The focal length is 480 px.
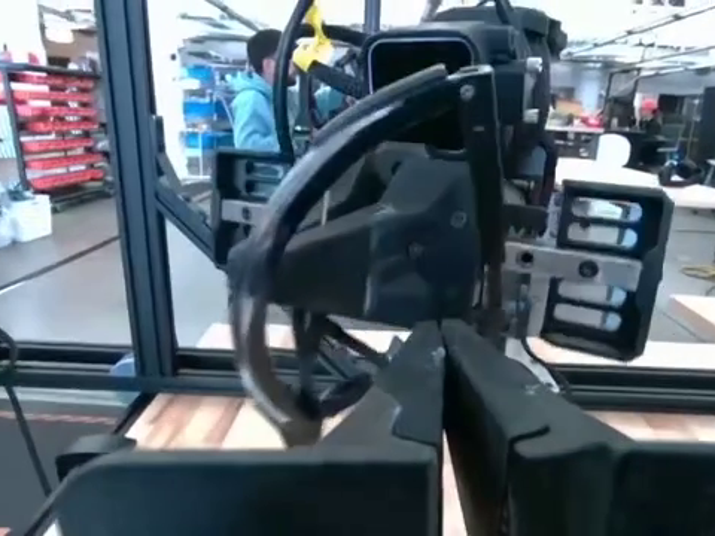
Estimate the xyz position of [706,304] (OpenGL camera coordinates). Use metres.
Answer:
(0.654, -0.068, -0.861)

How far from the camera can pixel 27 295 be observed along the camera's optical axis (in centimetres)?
272.3

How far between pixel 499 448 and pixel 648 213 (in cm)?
12.3

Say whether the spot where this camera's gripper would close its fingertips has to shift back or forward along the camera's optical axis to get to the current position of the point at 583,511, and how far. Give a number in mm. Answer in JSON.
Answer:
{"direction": "back", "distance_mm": 65}

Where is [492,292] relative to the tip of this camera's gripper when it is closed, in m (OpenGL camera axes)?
(0.027, 0.010, -0.046)

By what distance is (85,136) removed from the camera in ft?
14.443

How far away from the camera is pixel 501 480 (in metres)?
0.065

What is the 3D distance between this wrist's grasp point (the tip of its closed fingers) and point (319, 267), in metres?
0.041

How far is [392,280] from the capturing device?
144mm

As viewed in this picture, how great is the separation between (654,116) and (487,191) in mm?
5009

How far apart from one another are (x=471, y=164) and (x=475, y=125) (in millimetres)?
11

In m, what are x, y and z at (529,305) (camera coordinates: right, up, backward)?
(0.061, -0.013, -0.168)

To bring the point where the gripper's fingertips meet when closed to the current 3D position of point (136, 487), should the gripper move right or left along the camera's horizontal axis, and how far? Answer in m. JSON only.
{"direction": "left", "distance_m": 0.033}

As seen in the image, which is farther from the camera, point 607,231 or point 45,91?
point 45,91

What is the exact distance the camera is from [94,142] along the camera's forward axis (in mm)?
4504

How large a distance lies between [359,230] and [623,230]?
0.090m

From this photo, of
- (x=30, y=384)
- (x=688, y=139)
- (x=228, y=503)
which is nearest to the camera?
(x=228, y=503)

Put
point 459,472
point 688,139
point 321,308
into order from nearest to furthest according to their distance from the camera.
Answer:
1. point 459,472
2. point 321,308
3. point 688,139

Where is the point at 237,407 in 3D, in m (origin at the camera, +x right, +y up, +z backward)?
(-0.128, -0.149, -0.528)

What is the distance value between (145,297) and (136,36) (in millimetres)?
253

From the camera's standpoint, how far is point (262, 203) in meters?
0.219

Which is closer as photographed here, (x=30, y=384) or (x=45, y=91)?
(x=30, y=384)

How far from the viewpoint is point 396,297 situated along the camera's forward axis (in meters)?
0.146

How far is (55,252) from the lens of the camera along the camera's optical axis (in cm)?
346.5

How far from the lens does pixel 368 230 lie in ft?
0.445

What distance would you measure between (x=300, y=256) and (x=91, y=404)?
0.528 meters

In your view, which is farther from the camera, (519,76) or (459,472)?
(519,76)
